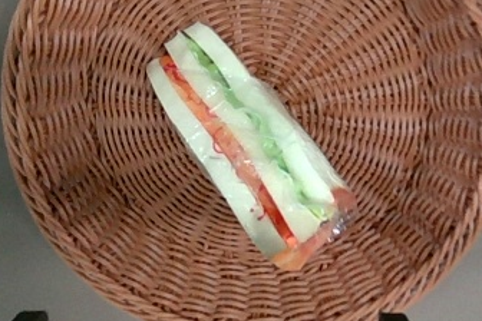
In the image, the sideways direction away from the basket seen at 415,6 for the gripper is left.
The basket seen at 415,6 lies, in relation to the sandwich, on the right side of it in the image.
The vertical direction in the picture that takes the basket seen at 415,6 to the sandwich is down.
